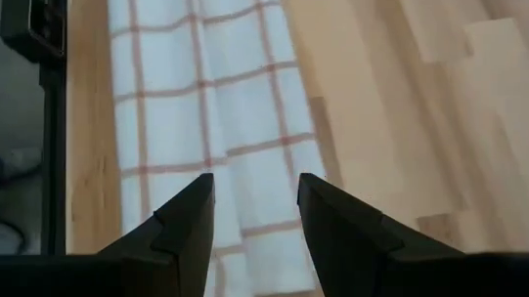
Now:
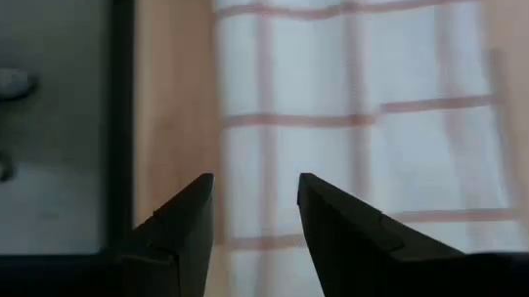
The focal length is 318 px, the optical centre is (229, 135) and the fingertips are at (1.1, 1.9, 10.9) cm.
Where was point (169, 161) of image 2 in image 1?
[88, 211]
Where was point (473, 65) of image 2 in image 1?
[300, 109]
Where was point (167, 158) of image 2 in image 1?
[86, 209]
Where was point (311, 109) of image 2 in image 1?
[176, 159]
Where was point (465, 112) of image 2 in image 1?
[296, 146]
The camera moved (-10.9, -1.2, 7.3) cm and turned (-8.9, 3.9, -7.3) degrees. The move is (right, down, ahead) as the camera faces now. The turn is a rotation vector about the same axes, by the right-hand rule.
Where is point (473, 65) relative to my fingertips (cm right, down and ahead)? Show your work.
Match in image 1: (300, 109)
Lens distortion: small
Corrected for the turn = (300, 109) rotated by (8.9, -3.9, 7.3) degrees = (285, 67)
Parallax in x = 285 − 473 = -188 px
Pixels from centre = 285 − 229 = 56 px
Depth = (focal length × move right − pixels from centre × move ahead) / parallax = (318 × (-10.9) − 56 × 7.3) / (-188) = (-3466.2 − 408.8) / (-188) = -3875 / (-188) = 20.6 cm
Right of the camera ≈ 16.1 cm
Down from the camera ≈ -4.6 cm
Offset = (right, down, depth) − fingertips = (16.1, -4.6, 20.6) − (1.1, 1.9, 10.9) = (15.0, -6.5, 9.7) cm
Between the fingers? no
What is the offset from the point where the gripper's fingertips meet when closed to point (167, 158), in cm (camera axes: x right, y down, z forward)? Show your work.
Match in image 1: (86, 209)
Lens distortion: small
Corrected for the turn = (86, 209) rotated by (8.9, -3.9, 7.3) degrees = (57, 140)
Parallax in x = 57 − 167 = -110 px
Pixels from centre = 57 − 229 = -172 px
Depth = (focal length × move right − pixels from centre × move ahead) / parallax = (318 × (-10.9) − (-172) × 7.3) / (-110) = (-3466.2 − (-1255.6)) / (-110) = -2210.6 / (-110) = 20.1 cm
Right of the camera = (x − centre x) × depth / focal length = (167 − 229) × 20.1 / 318 = -3.9 cm
Down from the camera = (y − centre y) × depth / focal length = (158 − 135) × 20.1 / 318 = 1.5 cm
Offset = (right, down, depth) − fingertips = (-3.9, 1.5, 20.1) − (1.1, 1.9, 10.9) = (-5.0, -0.4, 9.2) cm
Between the fingers? no
